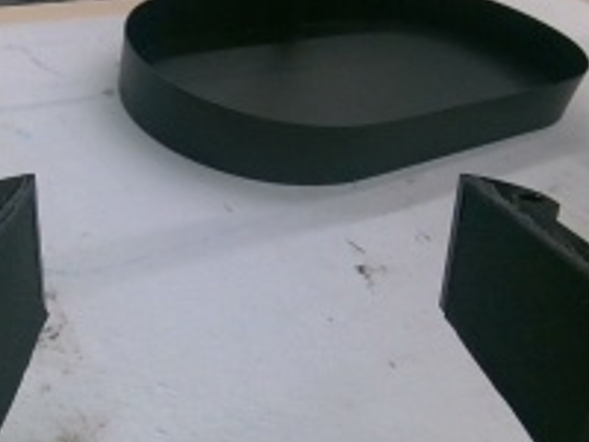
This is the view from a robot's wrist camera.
Q: Need depth of the tray at <228, 137> from the camera.
A: 139 mm
B: 266 mm
C: 73 mm
A: B: 266 mm
Q: Which is further into the scene, the spot at <369, 54> or the spot at <122, 343>?
A: the spot at <369, 54>
B: the spot at <122, 343>
A: A: the spot at <369, 54>
Q: Which sits closer to the camera, the spot at <27, 157> or the spot at <45, 231>, in this frame?
A: the spot at <45, 231>
B: the spot at <27, 157>
A: A: the spot at <45, 231>
Q: Which is closer to where the photo was taken from, the spot at <307, 272> or the spot at <478, 269>?
A: the spot at <307, 272>
B: the spot at <478, 269>
A: B: the spot at <478, 269>
Q: i need the depth for the spot at <151, 78>
A: 270 mm
B: 530 mm
A: A: 270 mm
